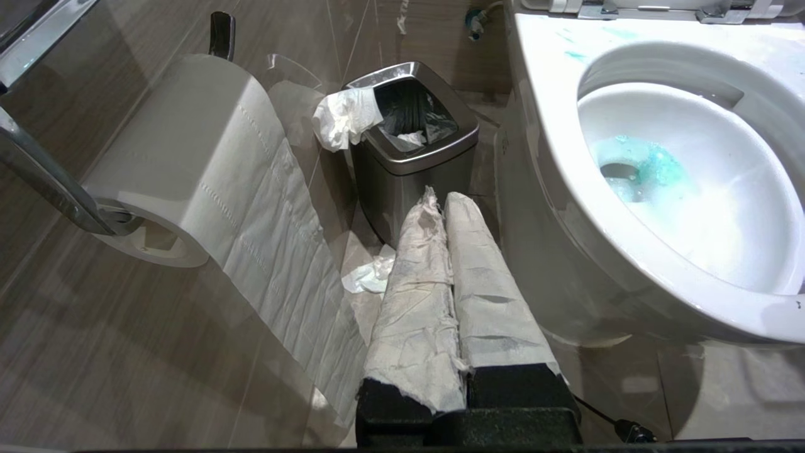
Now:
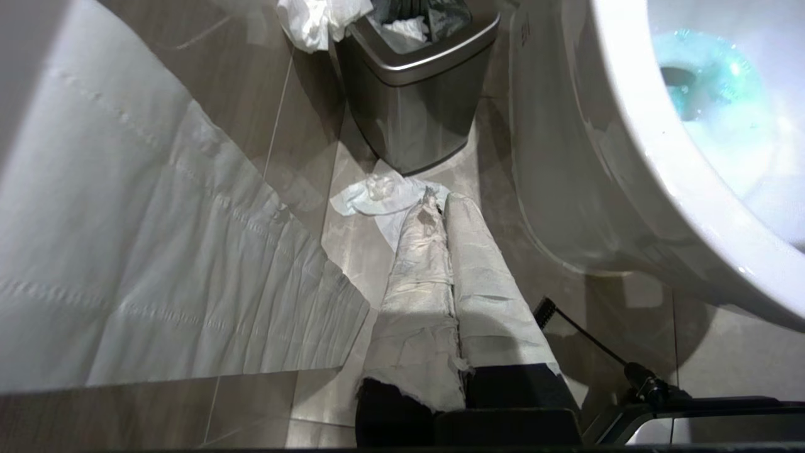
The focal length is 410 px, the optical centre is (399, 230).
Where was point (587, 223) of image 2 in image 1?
[567, 292]
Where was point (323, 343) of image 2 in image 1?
[335, 379]
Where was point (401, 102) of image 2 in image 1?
[404, 189]
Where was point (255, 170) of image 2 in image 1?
[307, 193]
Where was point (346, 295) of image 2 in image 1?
[356, 343]
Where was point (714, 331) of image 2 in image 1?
[703, 400]
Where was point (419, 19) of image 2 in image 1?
[418, 132]
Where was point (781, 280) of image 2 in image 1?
[693, 291]
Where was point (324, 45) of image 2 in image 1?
[345, 146]
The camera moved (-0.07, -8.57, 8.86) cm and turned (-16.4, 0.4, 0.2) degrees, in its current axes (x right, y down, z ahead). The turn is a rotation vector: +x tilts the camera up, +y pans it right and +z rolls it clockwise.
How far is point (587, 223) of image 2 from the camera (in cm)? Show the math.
Match in image 1: (567, 292)
Lens distortion: small
Corrected for the turn = (567, 292) rotated by (16.4, -0.4, -0.2) degrees = (563, 173)
Disparity in y = 173 − 223 = -50 px
Pixels from centre = 173 − 230 = -57 px
Depth = (focal length × move down − pixels from centre × move ahead) ÷ disparity = (410 × (-8.57) − (-57) × 8.86) ÷ (-50) = (-3513.7 − (-505.02)) ÷ (-50) = -3008.68 ÷ (-50) = 60.2 cm
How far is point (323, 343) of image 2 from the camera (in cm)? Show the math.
Match in image 1: (335, 379)
Lens distortion: small
Corrected for the turn = (335, 379) rotated by (16.4, -0.4, -0.2) degrees = (336, 256)
Disparity in y = 256 − 343 = -87 px
Pixels from centre = 256 − 230 = 26 px
Depth = (focal length × move down − pixels from centre × move ahead) ÷ disparity = (410 × (-8.57) − 26 × 8.86) ÷ (-87) = (-3513.7 − 230.36) ÷ (-87) = -3744.06 ÷ (-87) = 43.0 cm
